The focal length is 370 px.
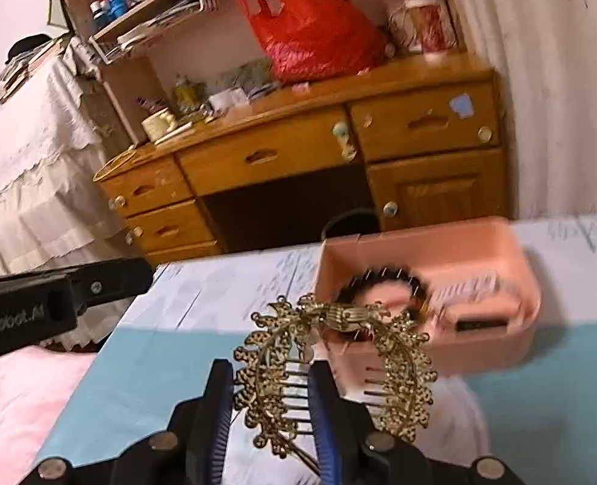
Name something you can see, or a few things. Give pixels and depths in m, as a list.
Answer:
- pink tray [499,342]: 0.211 m
- gold hair comb [351,318]: 0.138 m

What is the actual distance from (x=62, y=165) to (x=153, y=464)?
1348 millimetres

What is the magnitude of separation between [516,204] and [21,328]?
0.927 meters

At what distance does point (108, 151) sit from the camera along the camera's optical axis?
121.7 cm

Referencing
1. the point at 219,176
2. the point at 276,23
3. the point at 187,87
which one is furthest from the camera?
the point at 187,87

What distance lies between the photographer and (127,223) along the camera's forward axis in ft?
3.847

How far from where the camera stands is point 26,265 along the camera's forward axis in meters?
1.319

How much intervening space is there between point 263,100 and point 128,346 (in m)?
0.818

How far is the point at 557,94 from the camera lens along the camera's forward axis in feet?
1.232

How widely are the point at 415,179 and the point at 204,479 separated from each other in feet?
2.823

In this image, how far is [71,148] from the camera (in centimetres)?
113.2

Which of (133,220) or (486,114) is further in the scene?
(133,220)

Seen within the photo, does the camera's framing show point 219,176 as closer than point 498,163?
No

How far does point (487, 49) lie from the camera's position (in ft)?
2.239

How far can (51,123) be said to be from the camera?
3.500ft

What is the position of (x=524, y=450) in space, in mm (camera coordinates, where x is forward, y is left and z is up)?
(175, -146, -125)

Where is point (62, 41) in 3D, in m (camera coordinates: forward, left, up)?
(1.010, 0.834, 0.765)

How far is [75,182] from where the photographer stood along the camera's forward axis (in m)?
1.118
